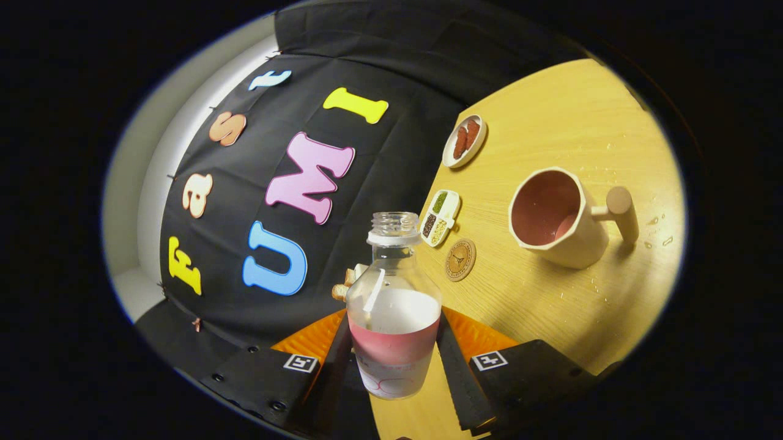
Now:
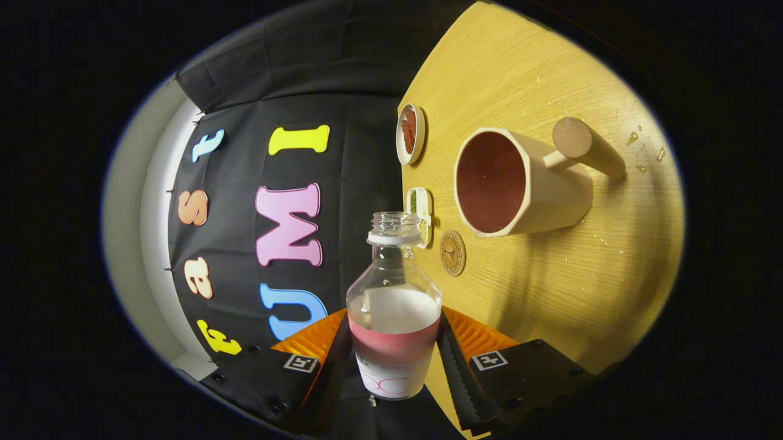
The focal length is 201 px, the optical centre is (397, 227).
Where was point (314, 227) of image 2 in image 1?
[334, 187]
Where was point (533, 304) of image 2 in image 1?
[518, 323]
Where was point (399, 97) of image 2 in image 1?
[465, 105]
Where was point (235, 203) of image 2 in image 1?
[270, 137]
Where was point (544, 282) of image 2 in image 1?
[535, 307]
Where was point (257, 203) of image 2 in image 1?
[290, 145]
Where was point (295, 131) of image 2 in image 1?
[356, 96]
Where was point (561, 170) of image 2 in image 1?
[597, 221]
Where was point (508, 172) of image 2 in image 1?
[549, 207]
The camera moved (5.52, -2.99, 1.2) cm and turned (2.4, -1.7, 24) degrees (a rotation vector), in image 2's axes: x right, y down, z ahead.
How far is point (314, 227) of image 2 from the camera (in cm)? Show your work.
Same point in image 1: (334, 187)
Lens distortion: too large to triangulate
Depth by eye ≈ 72.1 cm
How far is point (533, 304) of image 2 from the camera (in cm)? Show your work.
Same point in image 1: (518, 323)
Lens distortion: too large to triangulate
Depth by eye ≈ 19.2 cm
